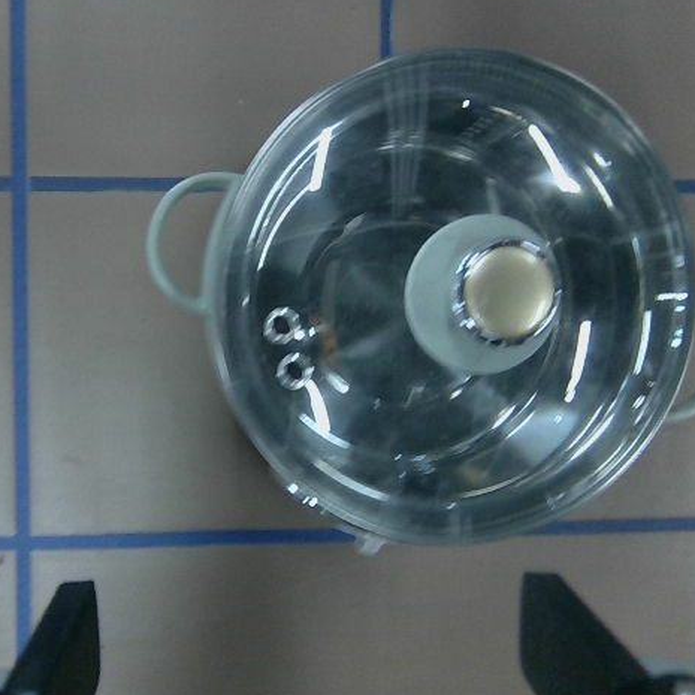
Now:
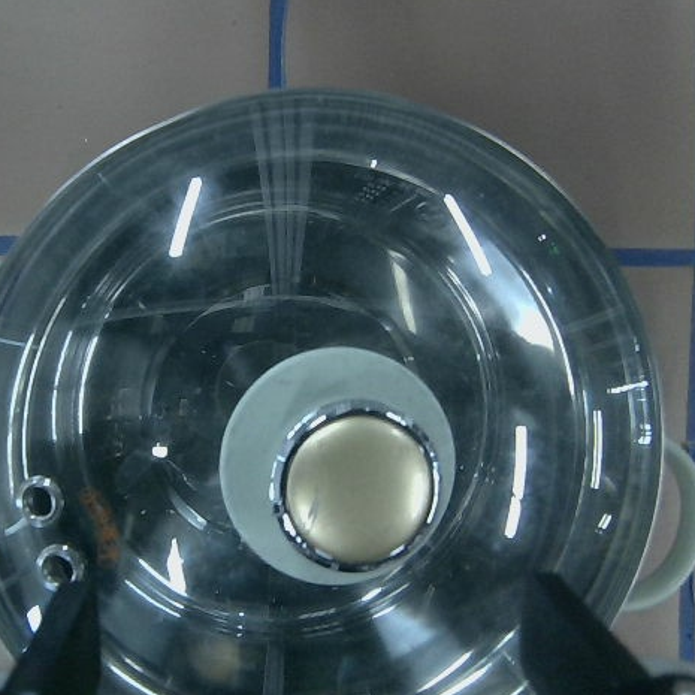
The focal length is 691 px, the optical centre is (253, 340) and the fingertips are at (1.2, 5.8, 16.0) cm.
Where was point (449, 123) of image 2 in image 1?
[543, 67]
